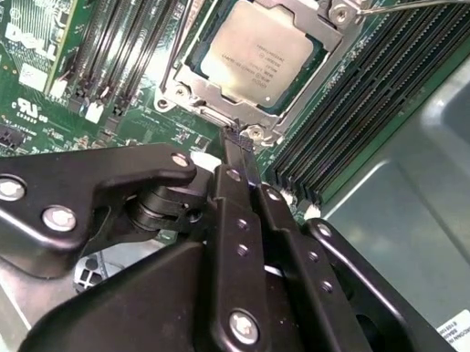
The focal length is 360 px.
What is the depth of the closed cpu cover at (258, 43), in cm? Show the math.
Physical size ≈ 7.6 cm
Edges: (185, 14), (329, 72)
Size in pixels = √((329 - 185)² + (72 - 14)²) = 155 px
Distance = focal length × physical size / size in pixels = 360 × 7.6 / 155 = 17.7 cm
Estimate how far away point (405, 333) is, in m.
0.09
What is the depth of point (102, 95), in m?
0.18
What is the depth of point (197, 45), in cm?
17.5
